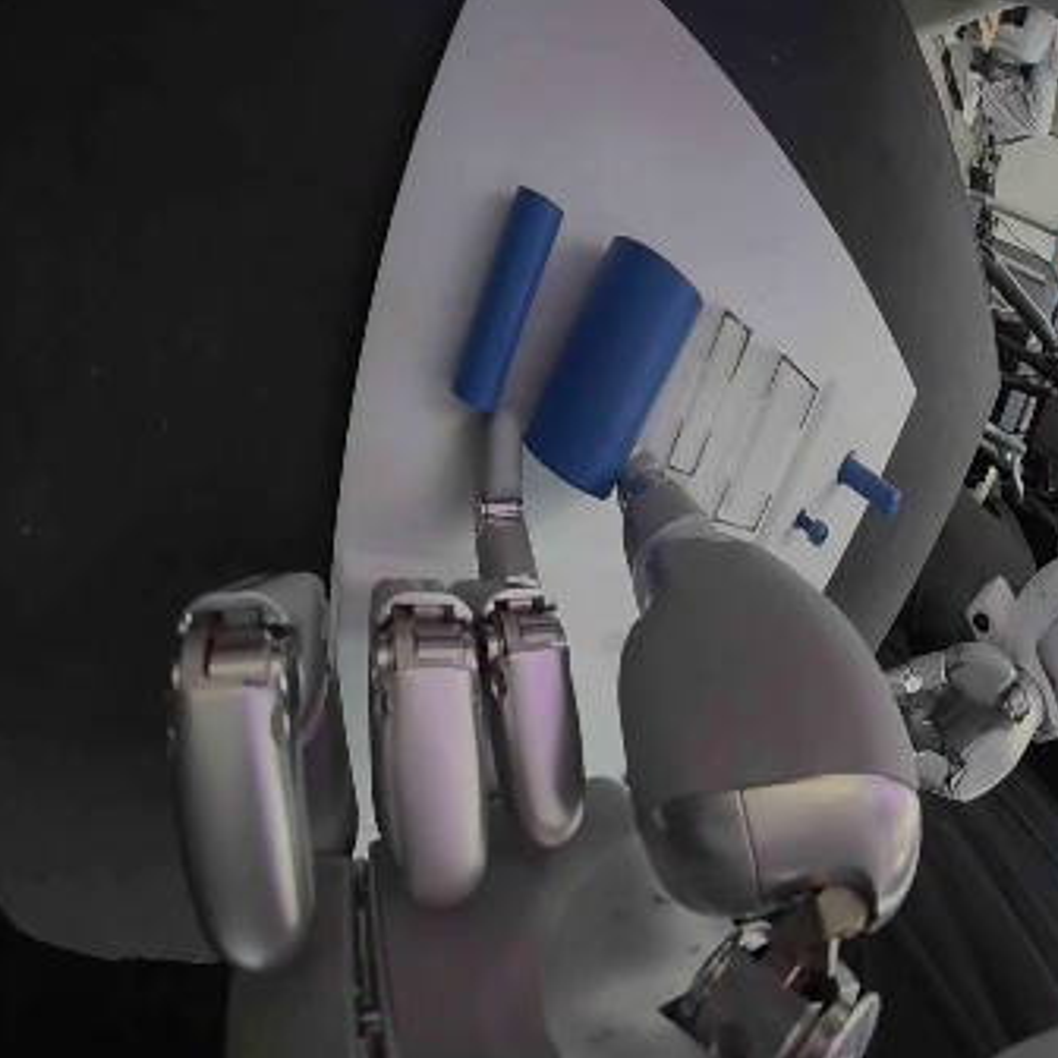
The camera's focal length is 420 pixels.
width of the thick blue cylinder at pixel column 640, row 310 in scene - 0.030 m.
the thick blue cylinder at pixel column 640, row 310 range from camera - 0.110 m.
